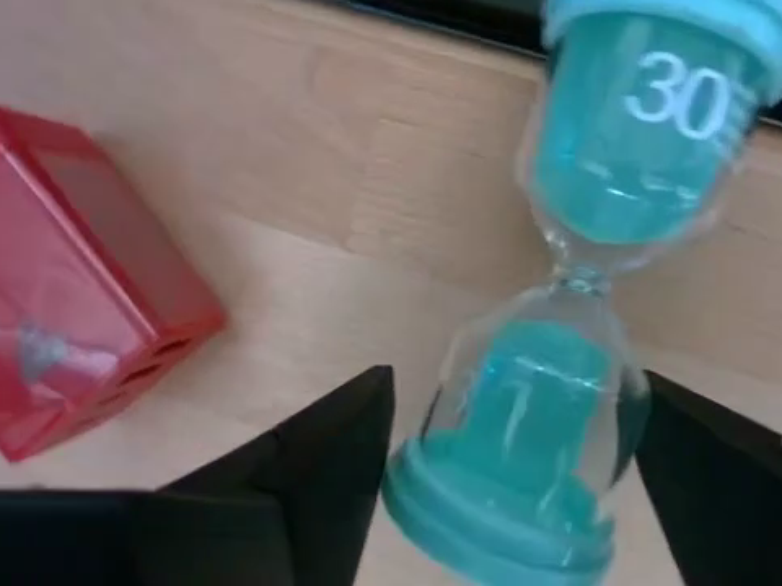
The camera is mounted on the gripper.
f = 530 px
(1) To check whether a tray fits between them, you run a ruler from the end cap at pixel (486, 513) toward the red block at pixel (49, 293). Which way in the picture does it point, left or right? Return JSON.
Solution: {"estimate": "left"}
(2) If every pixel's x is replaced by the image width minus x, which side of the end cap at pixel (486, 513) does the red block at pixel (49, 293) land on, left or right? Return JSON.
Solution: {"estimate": "right"}
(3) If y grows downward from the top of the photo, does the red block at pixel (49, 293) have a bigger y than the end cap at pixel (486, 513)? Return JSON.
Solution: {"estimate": "no"}
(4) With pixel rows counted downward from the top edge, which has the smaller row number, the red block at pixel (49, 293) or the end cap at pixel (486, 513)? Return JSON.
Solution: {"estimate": "the red block"}
